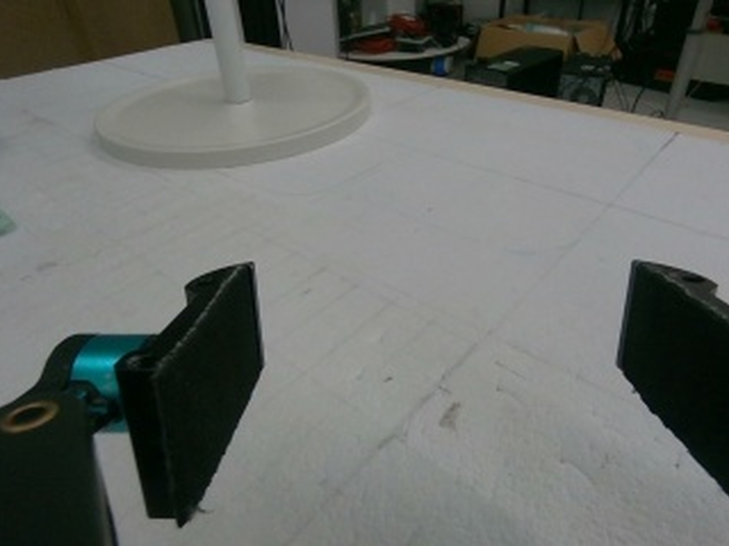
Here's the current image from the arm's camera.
**Verify: the surface at (358, 326) has smaller depth from the camera than the stand seen at (235, 108). (yes/no)**
Yes.

**Tell me if the surface at (675, 35) is beyond 340 centimeters from the camera. (yes/no)**
No.

**Please compare the surface at (689, 237) and the surface at (541, 171) and say which is nearer to the camera. Tell me briefly.**
the surface at (689, 237)

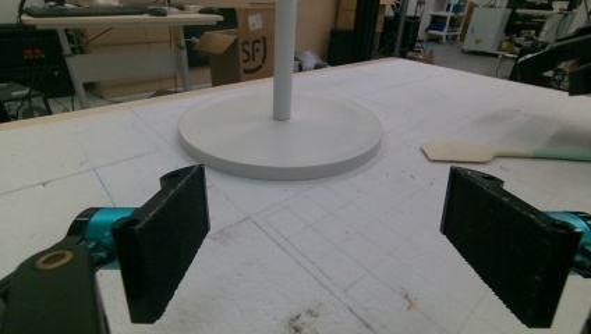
**Verify: the surface at (254, 120) has smaller depth from the camera than the surface at (340, 304). (yes/no)**
No.

**Tell me if the surface at (116, 16) is beyond 300 centimeters from the camera. (yes/no)**
No.

**Please compare the surface at (397, 38) and the surface at (300, 159) and say which is nearer to the camera. Tell me briefly.**
the surface at (300, 159)

